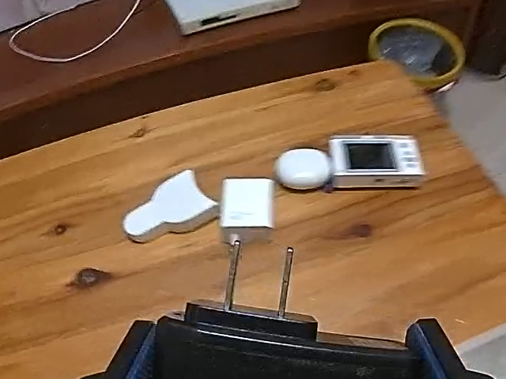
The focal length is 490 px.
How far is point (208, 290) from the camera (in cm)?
40.7
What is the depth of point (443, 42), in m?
1.242
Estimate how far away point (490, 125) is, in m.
1.451
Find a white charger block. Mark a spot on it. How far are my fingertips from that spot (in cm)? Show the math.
Where the fingertips would meet: pixel (280, 332), depth ≈ 13.1 cm
White charger block: pixel (247, 206), depth ≈ 42.9 cm
Ahead = object depth - fingertip depth = 42.9 - 13.1 = 29.8 cm
Right of the fingertips ≈ -3.0 cm
Down from the fingertips ≈ -3.4 cm
Distance = √(ahead² + right² + down²) = √(29.8² + (-3.0)² + (-3.4)²) = 30.1 cm
